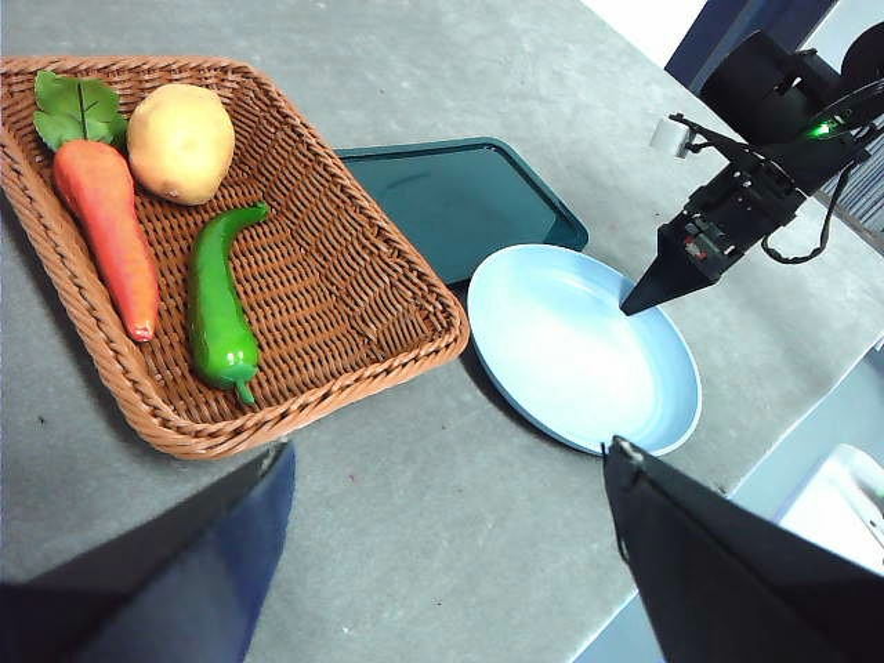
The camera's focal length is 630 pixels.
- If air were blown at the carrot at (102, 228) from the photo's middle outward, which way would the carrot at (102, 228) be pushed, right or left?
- left
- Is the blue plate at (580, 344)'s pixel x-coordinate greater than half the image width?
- yes
